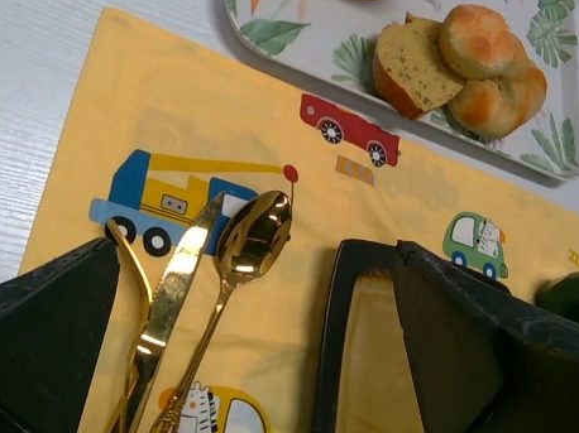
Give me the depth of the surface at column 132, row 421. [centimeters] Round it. 28cm
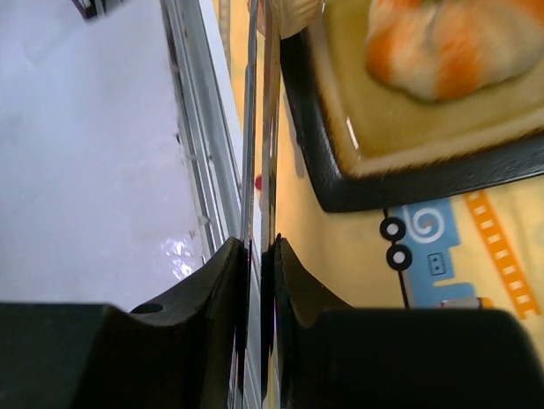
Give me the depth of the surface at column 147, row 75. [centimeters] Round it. 37cm
